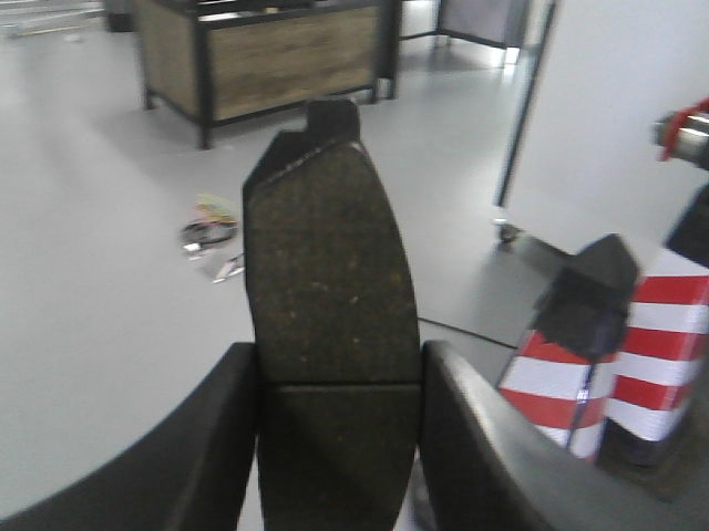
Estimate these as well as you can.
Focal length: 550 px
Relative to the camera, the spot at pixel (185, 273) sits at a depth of 1.84 m.
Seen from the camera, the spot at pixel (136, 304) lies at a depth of 1.71 m.
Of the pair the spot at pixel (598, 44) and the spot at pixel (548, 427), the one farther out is the spot at pixel (598, 44).
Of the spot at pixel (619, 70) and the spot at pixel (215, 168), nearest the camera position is the spot at pixel (619, 70).
